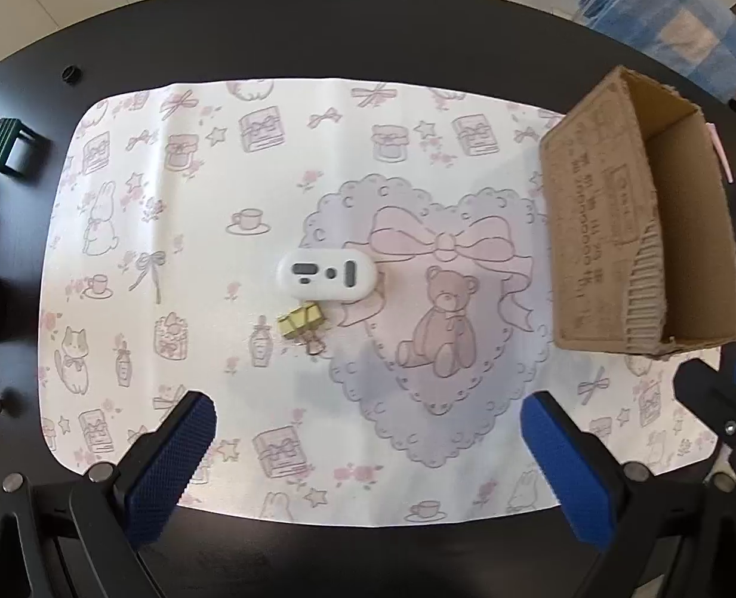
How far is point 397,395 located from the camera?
27.9 centimetres

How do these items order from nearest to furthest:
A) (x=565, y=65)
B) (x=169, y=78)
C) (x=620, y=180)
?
(x=620, y=180), (x=169, y=78), (x=565, y=65)

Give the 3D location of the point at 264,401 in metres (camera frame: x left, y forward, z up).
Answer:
(0.080, 0.272, -0.080)

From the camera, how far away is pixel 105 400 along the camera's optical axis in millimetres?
261

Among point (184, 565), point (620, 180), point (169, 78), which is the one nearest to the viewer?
point (620, 180)

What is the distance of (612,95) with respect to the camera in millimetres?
183

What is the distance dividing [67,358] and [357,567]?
0.330 meters

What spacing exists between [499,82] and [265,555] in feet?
1.644

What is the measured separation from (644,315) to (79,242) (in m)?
0.454

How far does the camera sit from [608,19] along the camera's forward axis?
422mm

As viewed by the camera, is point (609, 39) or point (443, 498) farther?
point (609, 39)

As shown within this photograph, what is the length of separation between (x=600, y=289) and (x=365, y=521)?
25.9cm

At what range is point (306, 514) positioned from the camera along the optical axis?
0.876 feet

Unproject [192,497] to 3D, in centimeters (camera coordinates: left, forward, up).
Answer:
(15.2, 26.1, -17.4)

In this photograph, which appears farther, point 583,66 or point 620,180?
point 583,66

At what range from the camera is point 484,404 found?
0.283 m

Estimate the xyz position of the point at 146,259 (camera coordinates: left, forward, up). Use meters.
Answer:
(0.188, 0.271, 0.032)

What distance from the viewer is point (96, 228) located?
269 millimetres

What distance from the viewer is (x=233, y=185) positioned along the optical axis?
281mm

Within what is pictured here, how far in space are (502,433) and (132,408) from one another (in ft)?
1.043

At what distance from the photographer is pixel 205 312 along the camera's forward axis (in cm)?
27.3

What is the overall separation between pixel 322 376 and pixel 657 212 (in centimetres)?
25.9

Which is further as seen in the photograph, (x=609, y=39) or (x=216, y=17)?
(x=609, y=39)
